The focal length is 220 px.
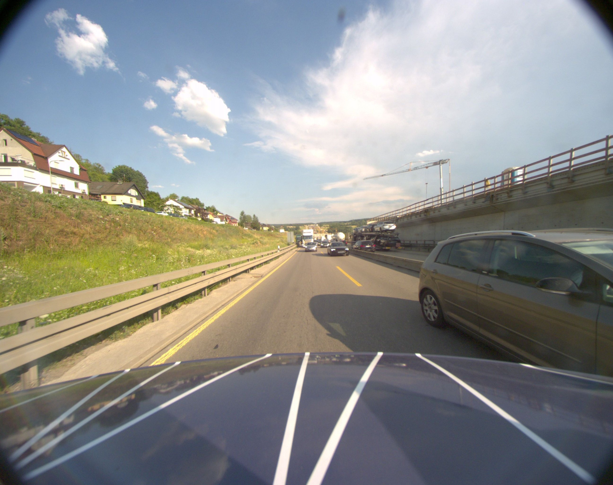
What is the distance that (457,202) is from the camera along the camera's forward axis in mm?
22395

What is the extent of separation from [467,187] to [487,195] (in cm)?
251

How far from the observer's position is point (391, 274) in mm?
10150

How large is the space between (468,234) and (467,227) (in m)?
0.77

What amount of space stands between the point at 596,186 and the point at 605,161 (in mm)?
1308

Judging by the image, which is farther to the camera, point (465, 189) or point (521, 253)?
point (465, 189)

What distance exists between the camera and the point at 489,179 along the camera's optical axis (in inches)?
716

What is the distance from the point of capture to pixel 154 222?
2555cm

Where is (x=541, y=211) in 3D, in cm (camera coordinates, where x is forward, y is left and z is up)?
(1533, -1663, 240)

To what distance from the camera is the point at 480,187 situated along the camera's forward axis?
1909 cm

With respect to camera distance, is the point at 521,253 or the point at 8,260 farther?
the point at 8,260

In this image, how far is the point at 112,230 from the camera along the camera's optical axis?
17898mm

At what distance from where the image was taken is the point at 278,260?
772 inches

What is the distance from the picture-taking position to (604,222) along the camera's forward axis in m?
12.1

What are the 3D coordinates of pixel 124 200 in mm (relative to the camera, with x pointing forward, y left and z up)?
(56842, 48237, 11697)

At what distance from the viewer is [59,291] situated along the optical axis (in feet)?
21.0

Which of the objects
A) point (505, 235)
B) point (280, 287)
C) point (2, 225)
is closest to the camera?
point (280, 287)

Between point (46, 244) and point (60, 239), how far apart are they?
69.7 inches

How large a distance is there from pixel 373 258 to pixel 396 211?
961 inches

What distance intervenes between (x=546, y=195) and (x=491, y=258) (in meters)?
17.5

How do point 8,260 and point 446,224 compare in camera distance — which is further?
point 446,224

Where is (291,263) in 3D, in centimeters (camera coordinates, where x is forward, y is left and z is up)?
(1653, 128, -146)

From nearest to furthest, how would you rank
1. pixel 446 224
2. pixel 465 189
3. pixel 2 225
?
pixel 2 225 → pixel 465 189 → pixel 446 224
